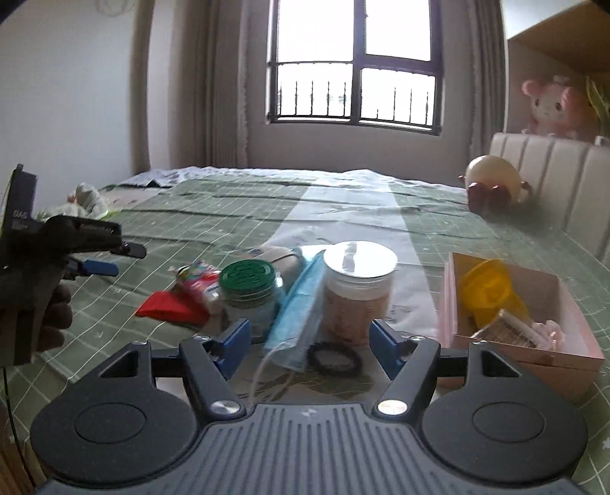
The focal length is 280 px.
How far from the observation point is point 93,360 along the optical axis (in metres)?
0.235

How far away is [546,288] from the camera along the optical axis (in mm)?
315

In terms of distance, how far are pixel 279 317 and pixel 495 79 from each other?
7.240 ft

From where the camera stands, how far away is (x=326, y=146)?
203.3 centimetres

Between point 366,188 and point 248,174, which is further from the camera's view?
point 248,174

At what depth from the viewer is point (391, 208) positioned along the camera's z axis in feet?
2.543

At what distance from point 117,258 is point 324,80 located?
205.5 centimetres

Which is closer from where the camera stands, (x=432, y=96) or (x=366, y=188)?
(x=366, y=188)

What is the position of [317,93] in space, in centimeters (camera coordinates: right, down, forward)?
(6.2, -128.0, 194.0)

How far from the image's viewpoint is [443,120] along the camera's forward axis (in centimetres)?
176.9

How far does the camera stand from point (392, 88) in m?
1.818

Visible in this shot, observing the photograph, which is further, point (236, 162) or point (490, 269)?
point (236, 162)

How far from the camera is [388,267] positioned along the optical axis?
0.883 ft

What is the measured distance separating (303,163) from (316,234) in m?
1.671

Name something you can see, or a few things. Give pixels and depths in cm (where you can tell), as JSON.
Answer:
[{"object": "blue face mask", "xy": [295, 308], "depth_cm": 28.5}, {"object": "pink box", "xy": [534, 342]}]

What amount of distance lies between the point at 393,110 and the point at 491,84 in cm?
80.8

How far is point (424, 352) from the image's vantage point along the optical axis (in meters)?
0.083

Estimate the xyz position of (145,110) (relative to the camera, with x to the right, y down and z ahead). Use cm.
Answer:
(-102.4, -92.4, 138.1)
